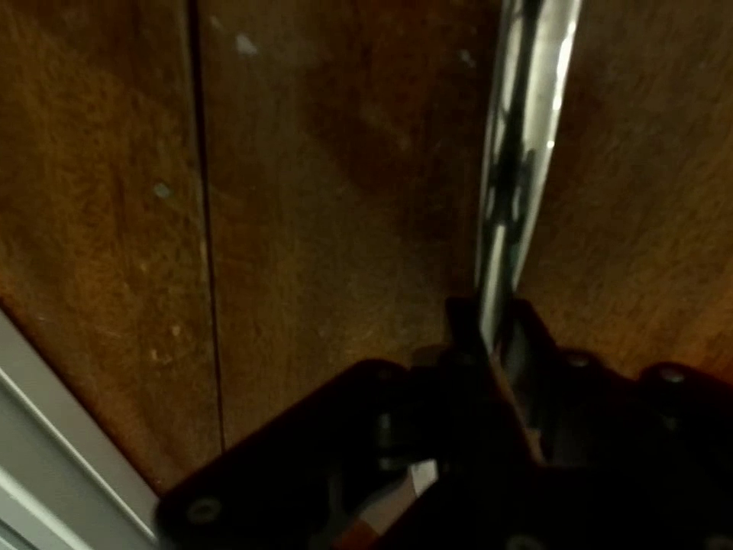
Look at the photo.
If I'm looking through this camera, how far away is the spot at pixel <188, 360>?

about 19.6 centimetres

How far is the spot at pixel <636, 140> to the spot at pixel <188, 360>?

about 15.5 centimetres

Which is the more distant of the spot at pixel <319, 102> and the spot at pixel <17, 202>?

the spot at pixel <17, 202>

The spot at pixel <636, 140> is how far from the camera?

about 13.9 centimetres

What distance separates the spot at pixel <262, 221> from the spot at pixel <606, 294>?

about 10.6 centimetres

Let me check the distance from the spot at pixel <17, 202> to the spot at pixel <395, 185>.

about 10.3 centimetres

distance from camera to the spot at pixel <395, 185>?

about 14.9 centimetres

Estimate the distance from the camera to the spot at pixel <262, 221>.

about 15.8 centimetres

